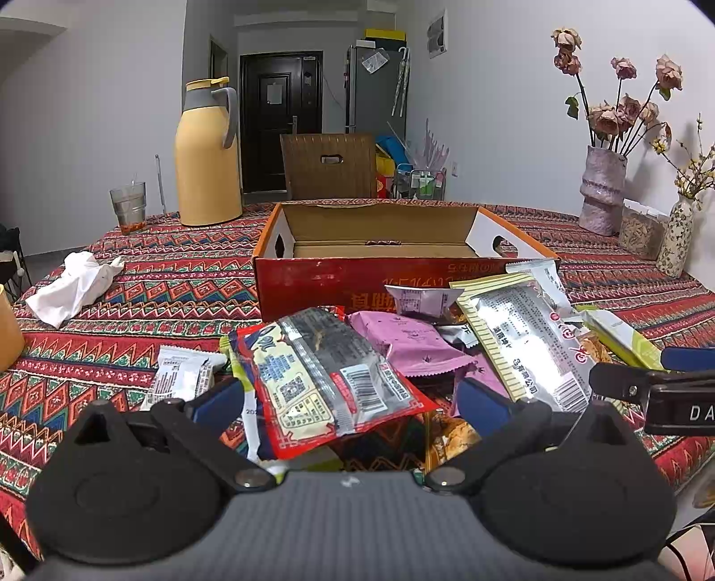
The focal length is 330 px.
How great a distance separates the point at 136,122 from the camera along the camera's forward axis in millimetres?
2082

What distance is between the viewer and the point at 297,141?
1174 mm

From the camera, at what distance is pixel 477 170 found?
1.66 meters

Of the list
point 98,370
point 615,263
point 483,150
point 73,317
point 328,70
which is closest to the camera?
point 98,370

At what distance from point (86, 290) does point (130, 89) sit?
281.0 cm

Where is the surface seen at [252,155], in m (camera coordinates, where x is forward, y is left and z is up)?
(4.369, 1.438, 2.072)

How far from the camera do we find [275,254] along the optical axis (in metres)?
0.37

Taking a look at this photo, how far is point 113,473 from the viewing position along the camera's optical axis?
0.158ft

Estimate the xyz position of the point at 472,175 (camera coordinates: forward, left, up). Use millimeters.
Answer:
(1728, -688, 703)

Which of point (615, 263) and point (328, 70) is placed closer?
point (615, 263)

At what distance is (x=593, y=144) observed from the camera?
64.5 centimetres

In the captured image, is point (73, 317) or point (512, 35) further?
point (512, 35)

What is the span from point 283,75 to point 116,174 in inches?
112.12

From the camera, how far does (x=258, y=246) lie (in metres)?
0.31

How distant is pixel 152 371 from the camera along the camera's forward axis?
0.25m

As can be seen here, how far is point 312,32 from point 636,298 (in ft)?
16.27

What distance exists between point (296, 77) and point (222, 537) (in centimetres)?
505.3

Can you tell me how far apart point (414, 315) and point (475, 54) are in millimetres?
1912

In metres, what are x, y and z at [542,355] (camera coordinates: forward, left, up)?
(0.215, -0.140, -0.042)

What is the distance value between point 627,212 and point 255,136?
470.6cm

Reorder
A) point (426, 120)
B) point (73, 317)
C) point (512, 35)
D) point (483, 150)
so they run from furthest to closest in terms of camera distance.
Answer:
point (426, 120)
point (483, 150)
point (512, 35)
point (73, 317)

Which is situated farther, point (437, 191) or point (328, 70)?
point (328, 70)

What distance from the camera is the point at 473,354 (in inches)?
9.89
